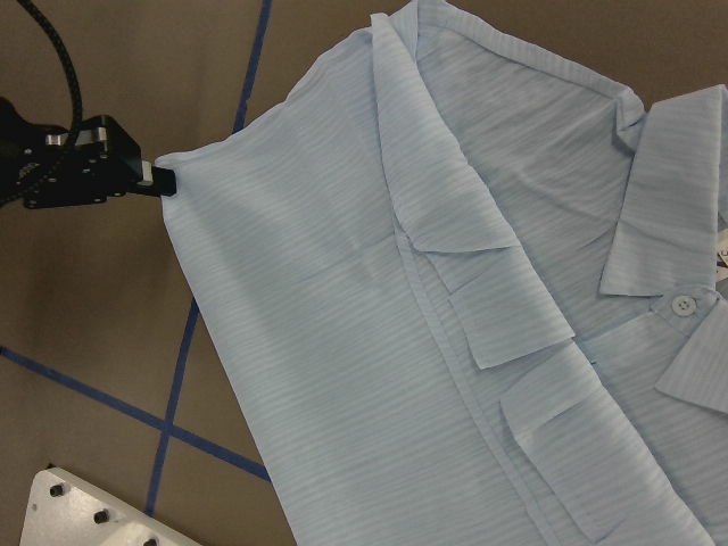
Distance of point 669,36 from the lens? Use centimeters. 32.5 centimetres
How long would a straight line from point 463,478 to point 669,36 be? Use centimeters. 31.2 centimetres
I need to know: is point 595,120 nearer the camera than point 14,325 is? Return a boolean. true
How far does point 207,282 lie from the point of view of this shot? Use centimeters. 44.3 centimetres
